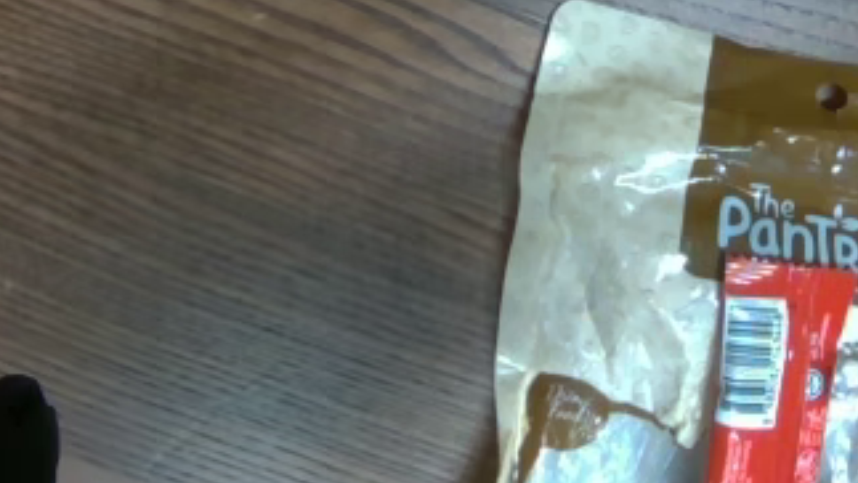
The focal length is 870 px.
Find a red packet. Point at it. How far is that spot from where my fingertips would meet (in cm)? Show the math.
Where the fingertips would meet: pixel (490, 426), depth ≈ 9.5 cm
Red packet: pixel (782, 301), depth ≈ 21.3 cm
Forward = object depth - fingertip depth = 21.3 - 9.5 = 11.8 cm
Right of the fingertips ≈ 7.1 cm
Down from the fingertips ≈ 1.1 cm
Straight-line distance = √(forward² + right² + down²) = √(11.8² + 7.1² + 1.1²) = 13.8 cm
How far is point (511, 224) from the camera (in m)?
0.239
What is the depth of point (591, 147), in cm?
22.3
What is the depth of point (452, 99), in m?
0.235
